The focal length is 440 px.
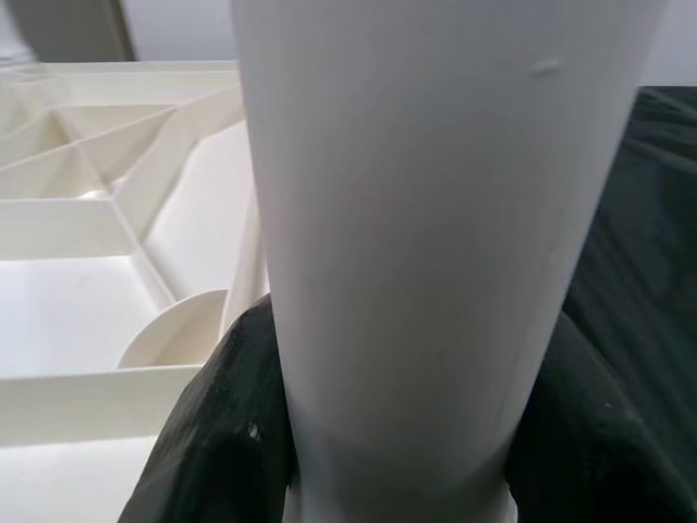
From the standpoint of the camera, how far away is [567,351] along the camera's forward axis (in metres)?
0.06

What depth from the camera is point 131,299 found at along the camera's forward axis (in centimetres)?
20.0

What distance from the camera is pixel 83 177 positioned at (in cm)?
27.4

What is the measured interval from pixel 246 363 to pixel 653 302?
195mm

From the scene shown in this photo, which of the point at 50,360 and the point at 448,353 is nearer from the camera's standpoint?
the point at 448,353

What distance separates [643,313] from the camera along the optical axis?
183mm

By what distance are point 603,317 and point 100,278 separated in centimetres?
22.9

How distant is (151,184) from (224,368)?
0.839 ft

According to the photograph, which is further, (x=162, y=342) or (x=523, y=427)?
(x=162, y=342)

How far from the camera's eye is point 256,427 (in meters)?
0.05

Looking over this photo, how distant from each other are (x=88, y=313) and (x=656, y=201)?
0.32 m

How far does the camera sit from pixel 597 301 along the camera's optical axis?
0.623ft

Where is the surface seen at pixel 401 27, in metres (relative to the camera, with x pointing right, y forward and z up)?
(0.005, 0.043, 0.022)

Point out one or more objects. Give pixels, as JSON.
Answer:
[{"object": "leg", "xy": [426, 218]}]

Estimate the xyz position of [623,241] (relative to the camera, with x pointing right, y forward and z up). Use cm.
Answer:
(14.5, 22.9, 0.7)

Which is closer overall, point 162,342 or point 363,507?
point 363,507

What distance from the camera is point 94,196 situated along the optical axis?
0.27 m

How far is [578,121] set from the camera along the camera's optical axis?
0.05 m
